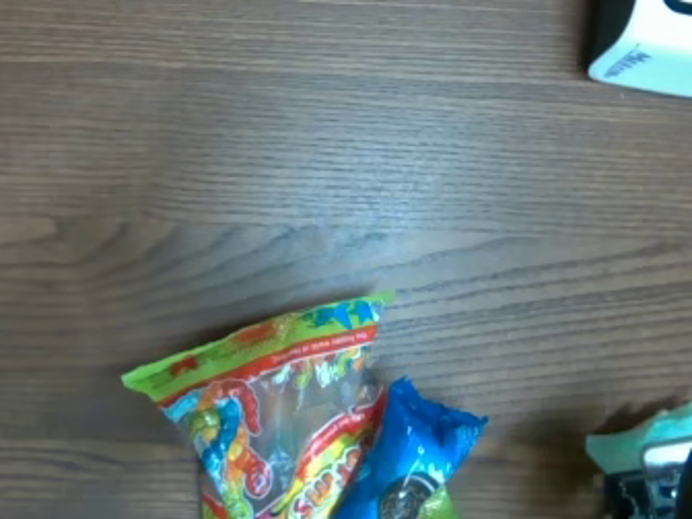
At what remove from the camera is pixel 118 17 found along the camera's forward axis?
37.3 cm

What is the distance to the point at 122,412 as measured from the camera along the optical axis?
373 mm

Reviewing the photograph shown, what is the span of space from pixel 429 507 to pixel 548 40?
0.940 ft

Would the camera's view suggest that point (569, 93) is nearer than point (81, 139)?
No

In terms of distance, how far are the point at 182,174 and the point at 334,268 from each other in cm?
10.3

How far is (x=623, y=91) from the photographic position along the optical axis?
0.418 m

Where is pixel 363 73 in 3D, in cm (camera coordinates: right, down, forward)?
(1.0, -11.0, 39.4)

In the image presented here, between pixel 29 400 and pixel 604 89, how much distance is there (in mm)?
386

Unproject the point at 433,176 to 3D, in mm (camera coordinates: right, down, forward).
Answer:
(51, -50, 400)

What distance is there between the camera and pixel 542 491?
0.410 metres

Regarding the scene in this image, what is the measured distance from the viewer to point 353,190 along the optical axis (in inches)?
15.48

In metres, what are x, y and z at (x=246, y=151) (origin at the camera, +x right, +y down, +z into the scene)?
(-0.058, -0.063, 0.384)

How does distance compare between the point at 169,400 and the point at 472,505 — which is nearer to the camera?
the point at 169,400

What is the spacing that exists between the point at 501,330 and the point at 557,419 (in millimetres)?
64

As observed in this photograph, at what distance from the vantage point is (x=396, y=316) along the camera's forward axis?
397 millimetres

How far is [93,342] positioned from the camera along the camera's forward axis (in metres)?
0.371

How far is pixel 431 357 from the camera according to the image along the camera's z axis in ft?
1.312

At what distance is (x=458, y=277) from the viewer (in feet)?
1.321

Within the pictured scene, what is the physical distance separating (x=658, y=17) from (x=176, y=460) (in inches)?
13.98

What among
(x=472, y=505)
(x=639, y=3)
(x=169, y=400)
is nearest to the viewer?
(x=169, y=400)

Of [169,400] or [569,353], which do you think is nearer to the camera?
[169,400]

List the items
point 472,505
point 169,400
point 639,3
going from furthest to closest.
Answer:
point 472,505, point 639,3, point 169,400

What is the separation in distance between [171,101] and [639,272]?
0.300 m
